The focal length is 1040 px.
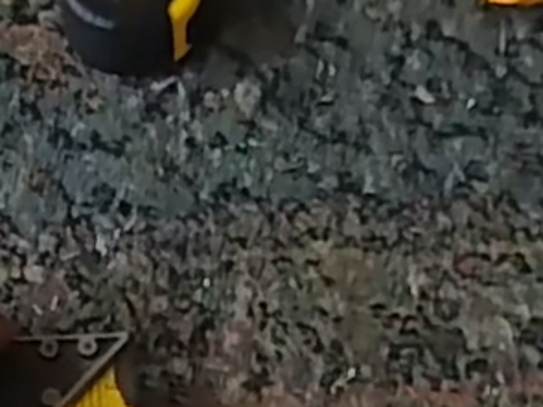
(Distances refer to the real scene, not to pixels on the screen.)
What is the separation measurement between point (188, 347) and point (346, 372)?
0.066 m

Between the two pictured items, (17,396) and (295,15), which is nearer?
(17,396)

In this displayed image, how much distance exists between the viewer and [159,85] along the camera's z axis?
0.501m

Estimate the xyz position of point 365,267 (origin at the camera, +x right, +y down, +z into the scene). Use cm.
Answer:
(4.0, 2.8, 46.4)

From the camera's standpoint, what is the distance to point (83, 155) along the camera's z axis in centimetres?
47.6

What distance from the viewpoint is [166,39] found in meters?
0.480

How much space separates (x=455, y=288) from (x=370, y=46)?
135 mm

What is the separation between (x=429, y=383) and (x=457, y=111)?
0.467 feet

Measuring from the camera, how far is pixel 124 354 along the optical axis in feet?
1.308

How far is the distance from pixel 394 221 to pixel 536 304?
2.71 inches

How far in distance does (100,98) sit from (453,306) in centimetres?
18.8

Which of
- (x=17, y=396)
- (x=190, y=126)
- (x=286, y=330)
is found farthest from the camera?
(x=190, y=126)

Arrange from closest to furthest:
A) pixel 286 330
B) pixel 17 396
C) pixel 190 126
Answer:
1. pixel 17 396
2. pixel 286 330
3. pixel 190 126

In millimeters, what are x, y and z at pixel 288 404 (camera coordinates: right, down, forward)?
(7, 82, 428)

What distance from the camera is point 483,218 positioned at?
487mm

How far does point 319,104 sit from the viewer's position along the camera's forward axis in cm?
51.0

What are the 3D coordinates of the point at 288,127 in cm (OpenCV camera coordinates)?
(0.7, -3.6, 49.9)

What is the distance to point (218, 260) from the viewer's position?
0.458 m

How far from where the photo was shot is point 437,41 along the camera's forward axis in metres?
0.540

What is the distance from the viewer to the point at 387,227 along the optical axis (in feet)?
1.567

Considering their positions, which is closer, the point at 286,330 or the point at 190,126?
the point at 286,330

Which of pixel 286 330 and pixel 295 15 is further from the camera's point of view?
pixel 295 15

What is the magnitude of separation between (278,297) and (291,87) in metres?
0.114
